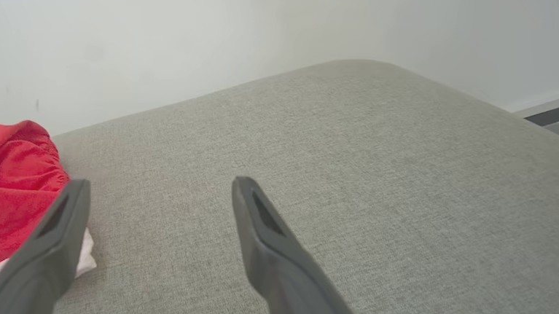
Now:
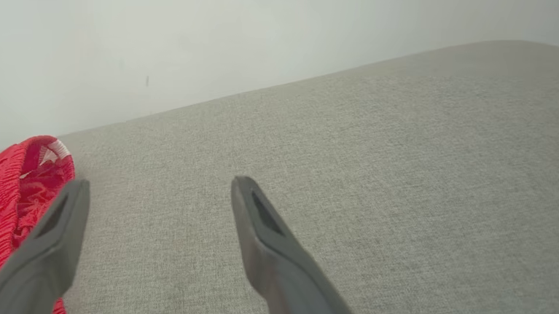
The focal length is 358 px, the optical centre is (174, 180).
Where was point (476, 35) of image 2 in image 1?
[332, 56]
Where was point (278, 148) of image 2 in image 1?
[140, 175]
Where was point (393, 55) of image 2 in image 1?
[265, 75]
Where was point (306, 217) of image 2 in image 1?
[153, 245]
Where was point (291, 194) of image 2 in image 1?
[144, 222]
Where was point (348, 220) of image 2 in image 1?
[188, 245]
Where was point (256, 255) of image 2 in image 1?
on the gripper
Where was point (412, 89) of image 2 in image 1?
[263, 112]
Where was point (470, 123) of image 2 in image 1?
[302, 143]
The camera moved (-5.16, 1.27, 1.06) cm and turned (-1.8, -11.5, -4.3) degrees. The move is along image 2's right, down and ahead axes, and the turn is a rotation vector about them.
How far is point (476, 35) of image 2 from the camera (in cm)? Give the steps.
In image 1: (332, 56)
Lens distortion: too large to triangulate
Depth ≈ 50.5 cm
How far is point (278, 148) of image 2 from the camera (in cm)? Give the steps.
In image 1: (140, 175)
Lens distortion: small
With the camera's turn undone = (140, 175) rotated by (1.8, 11.5, 4.3) degrees = (213, 164)
Parallax in x = 213 - 278 = -65 px
Pixels from centre = 213 - 174 = 39 px
Depth = (focal length · move right - pixels from centre · move ahead) / parallax = (358 · (-5.16) - 39 · 1.06) / (-65) = (-1847.28 - 41.34) / (-65) = -1888.62 / (-65) = 29.1 cm
